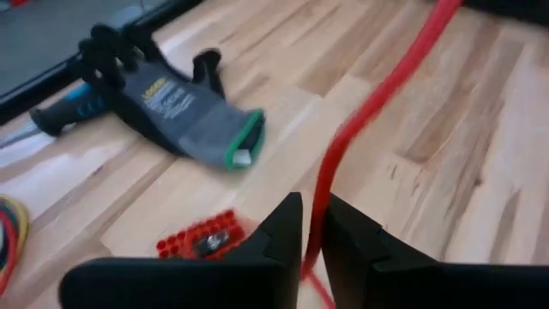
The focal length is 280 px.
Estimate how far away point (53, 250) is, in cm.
22.6
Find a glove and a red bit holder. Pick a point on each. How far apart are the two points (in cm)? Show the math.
Glove: at (174, 107), depth ≈ 29.0 cm
Red bit holder: at (176, 245), depth ≈ 21.1 cm
Difference across the image ≈ 12.3 cm
Depth difference = 29.0 − 21.1 = 7.9 cm
Distance = √(difference across the image² + depth difference²) = √(12.3² + 7.9²) = 14.6 cm
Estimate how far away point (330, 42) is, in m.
0.377
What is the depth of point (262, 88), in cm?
32.9
